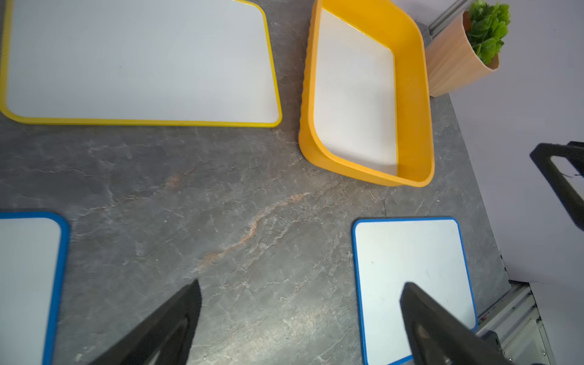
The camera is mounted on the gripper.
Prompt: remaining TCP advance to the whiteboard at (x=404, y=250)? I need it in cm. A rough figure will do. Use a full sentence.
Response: The axial distance from the jaws to the whiteboard at (x=404, y=250) is 22 centimetres.

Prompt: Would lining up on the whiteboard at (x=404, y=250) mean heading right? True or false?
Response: true

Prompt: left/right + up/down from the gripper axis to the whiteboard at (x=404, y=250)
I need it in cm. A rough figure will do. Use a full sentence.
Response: The alignment correction needed for the whiteboard at (x=404, y=250) in the tool frame is 20 centimetres to the right and 19 centimetres down.

